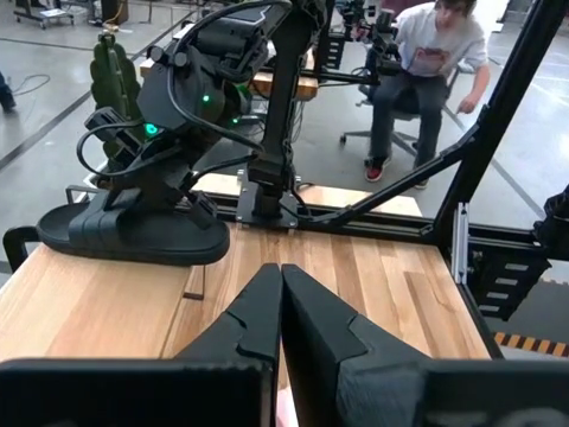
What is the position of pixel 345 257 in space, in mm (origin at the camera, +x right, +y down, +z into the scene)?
(117, 87, 763)

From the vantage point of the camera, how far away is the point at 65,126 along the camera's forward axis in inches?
116.07

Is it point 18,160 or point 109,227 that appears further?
point 18,160

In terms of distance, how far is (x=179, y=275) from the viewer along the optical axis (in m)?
0.471

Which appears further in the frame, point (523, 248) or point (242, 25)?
point (523, 248)

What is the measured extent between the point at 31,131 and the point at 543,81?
20.945ft

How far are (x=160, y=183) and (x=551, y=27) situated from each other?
1.959 ft

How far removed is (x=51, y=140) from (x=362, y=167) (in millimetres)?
2328

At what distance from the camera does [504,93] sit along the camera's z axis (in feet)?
2.111

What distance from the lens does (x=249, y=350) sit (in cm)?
5.9

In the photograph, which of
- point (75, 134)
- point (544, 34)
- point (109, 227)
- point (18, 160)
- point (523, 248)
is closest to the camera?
point (109, 227)

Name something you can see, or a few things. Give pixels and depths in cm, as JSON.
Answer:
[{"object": "black rubber slide", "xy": [133, 234], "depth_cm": 48.5}]

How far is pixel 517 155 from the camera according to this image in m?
3.514

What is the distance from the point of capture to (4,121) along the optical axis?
286.5 centimetres

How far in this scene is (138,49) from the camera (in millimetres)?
4642

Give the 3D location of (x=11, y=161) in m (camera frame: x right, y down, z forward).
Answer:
(-1.849, -0.350, 2.435)

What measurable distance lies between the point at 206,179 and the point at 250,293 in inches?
33.57

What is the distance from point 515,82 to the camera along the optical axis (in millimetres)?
632
